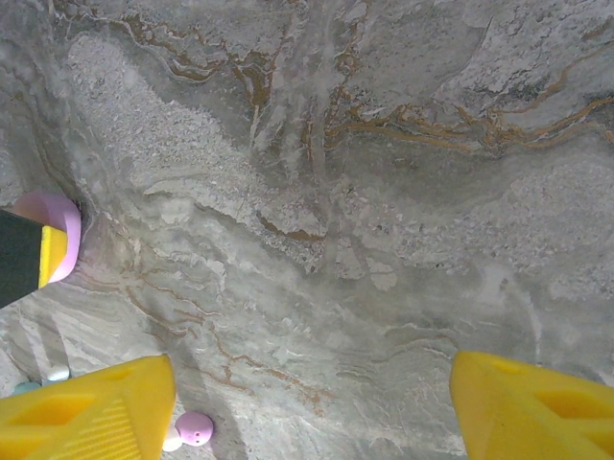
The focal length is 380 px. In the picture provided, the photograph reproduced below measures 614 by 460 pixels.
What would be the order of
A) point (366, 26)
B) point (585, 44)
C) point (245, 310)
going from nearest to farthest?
1. point (585, 44)
2. point (366, 26)
3. point (245, 310)

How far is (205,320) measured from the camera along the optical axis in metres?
0.21

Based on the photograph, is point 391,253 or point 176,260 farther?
point 176,260

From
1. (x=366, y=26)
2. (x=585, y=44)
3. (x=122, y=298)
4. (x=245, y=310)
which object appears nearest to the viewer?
(x=585, y=44)

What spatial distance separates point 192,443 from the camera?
0.647ft

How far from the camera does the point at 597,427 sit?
0.06m

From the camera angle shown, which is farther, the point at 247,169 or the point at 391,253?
the point at 247,169

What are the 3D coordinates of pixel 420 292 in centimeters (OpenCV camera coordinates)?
(5.0, 2.8, 16.6)

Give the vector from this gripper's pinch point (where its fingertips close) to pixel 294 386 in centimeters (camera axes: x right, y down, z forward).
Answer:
(-0.8, 4.4, 9.6)

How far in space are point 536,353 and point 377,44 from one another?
0.495 feet

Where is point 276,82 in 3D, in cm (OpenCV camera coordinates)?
(-1.6, -7.7, 19.5)

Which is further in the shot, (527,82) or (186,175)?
(186,175)

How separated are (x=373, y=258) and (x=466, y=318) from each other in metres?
0.05

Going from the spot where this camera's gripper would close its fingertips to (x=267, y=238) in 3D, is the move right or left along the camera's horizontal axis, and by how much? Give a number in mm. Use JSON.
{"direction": "left", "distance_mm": 22}

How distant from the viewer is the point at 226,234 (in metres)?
0.21

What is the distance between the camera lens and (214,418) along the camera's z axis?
20.8 centimetres

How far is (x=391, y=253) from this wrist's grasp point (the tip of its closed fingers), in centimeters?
8.9

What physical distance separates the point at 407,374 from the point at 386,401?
17 millimetres

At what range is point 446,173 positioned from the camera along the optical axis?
162 mm

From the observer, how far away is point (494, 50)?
0.15 m

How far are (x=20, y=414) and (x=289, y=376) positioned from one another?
138 mm

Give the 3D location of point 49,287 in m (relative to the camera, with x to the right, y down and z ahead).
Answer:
(-0.184, 0.041, 0.264)

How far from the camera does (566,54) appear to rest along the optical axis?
145 mm

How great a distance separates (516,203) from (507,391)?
0.336ft

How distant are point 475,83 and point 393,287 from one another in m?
0.10

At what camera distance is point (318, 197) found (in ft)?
0.61

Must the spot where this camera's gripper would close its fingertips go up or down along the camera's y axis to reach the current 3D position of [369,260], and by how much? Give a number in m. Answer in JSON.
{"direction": "up", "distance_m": 0.022}
